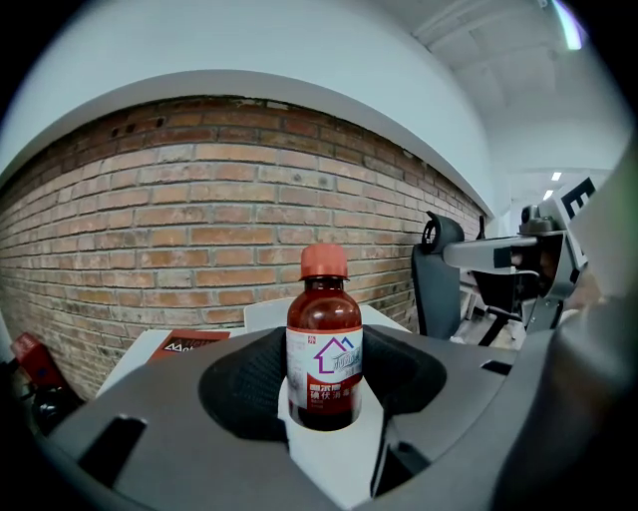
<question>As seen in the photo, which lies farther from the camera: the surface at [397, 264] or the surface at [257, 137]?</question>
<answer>The surface at [397, 264] sits farther back.</answer>
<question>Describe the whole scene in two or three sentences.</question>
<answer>A brown bottle with a red cap and a printed label stands between the dark pads of a gripper, above a white surface. Behind it is a brick wall with a white section above. On the right are a dark office chair and part of what looks like robotic equipment in a bright, white-ceilinged room.</answer>
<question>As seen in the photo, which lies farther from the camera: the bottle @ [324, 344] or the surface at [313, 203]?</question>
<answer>The more distant is the surface at [313, 203].</answer>
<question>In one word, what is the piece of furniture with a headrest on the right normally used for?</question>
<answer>Sitting</answer>
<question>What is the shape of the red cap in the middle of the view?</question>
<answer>Short cylinder</answer>
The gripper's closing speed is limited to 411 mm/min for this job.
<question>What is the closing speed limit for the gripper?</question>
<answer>The gripper's closing speed is limited to 411 mm/min.</answer>
